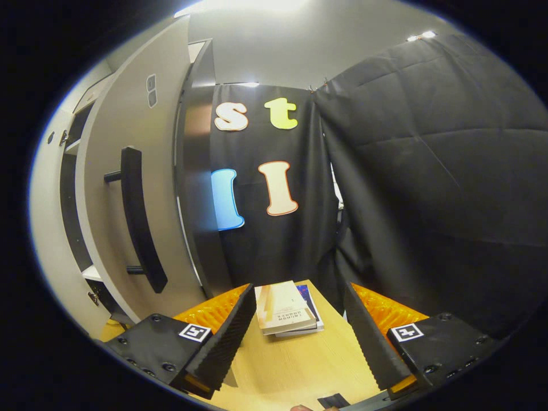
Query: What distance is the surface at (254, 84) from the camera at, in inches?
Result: 35.7 inches
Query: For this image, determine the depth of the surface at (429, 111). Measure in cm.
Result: 32.5 centimetres
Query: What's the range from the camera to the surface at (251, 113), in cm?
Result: 89.1 centimetres
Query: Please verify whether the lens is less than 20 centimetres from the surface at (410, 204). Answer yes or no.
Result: No
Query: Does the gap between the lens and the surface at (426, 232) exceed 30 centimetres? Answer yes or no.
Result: Yes
